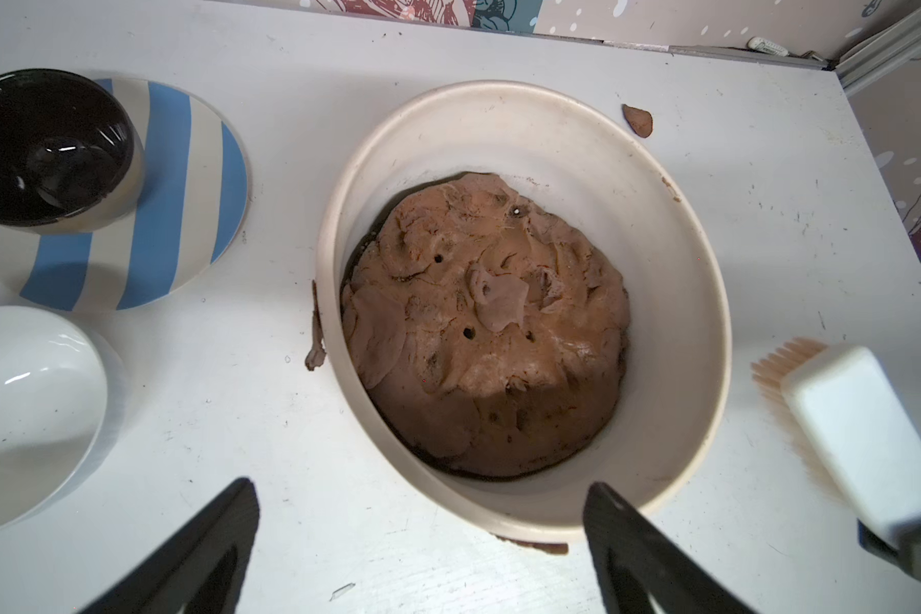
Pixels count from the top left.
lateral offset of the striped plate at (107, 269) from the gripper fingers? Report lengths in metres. Left by 0.251 metres.
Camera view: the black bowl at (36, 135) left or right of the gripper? Left.
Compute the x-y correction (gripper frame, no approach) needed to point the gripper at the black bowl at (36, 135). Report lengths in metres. Left by 0.287 metres and up by 0.075 metres.
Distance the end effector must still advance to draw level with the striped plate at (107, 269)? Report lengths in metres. 0.193 metres.
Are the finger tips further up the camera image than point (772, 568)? Yes.
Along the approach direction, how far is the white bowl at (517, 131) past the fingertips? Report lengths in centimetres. 16.6 centimetres.
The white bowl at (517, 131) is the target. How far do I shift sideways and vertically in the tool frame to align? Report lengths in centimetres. Right by 5.6 centimetres and up by 7.9 centimetres.
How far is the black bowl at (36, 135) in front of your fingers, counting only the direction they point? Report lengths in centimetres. 21.7 centimetres.
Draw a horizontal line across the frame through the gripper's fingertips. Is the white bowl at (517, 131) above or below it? Above.
